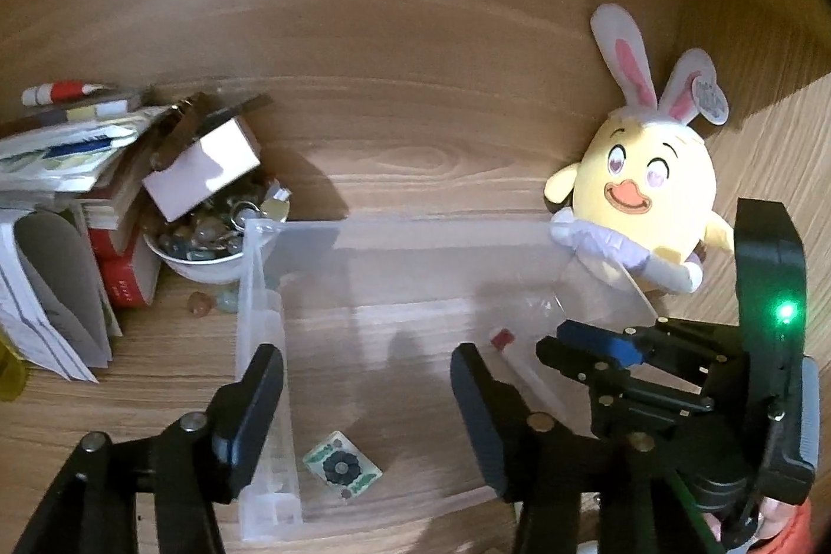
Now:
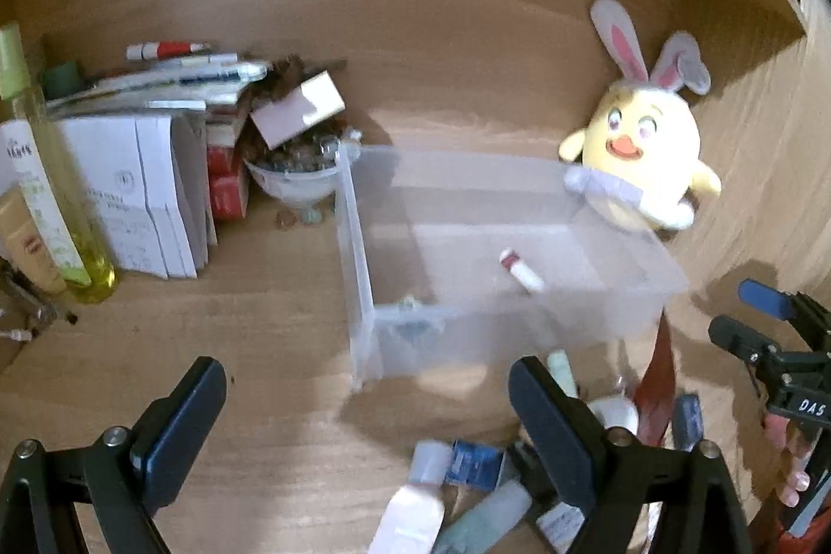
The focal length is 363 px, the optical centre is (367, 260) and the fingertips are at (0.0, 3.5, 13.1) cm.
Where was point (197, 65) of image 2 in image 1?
[77, 120]
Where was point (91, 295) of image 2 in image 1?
[3, 392]
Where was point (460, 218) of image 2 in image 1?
[417, 294]
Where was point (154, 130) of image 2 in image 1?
out of view
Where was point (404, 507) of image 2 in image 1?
out of view
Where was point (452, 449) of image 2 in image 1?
out of view
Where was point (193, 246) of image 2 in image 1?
[85, 351]
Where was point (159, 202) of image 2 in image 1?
[29, 312]
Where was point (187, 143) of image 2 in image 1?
[52, 236]
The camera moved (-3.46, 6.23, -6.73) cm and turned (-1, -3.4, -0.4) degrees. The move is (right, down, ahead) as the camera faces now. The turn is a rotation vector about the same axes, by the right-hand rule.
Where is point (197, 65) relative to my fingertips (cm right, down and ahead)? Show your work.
Same point in image 1: (77, 120)
Lens distortion: too large to triangulate
Estimated depth ≈ 21.9 cm
Right of the camera ≈ -12.6 cm
Down from the camera ≈ -14.4 cm
Offset = (right, down, depth) − fingertips = (-12.6, -14.4, 21.9) − (0.0, 3.5, 13.1) = (-12.6, -17.9, 8.8) cm
Would the fingertips close on that exact spot? no
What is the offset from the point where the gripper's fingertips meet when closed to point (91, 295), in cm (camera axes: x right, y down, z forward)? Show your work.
Same point in image 1: (3, 392)
Lens distortion: too large to triangulate
Estimated depth ≈ 22.7 cm
Right of the camera ≈ -22.1 cm
Down from the camera ≈ 2.9 cm
Offset = (right, down, depth) − fingertips = (-22.1, 2.9, 22.7) − (0.0, 3.5, 13.1) = (-22.1, -0.6, 9.6) cm
Would the fingertips close on that exact spot? no
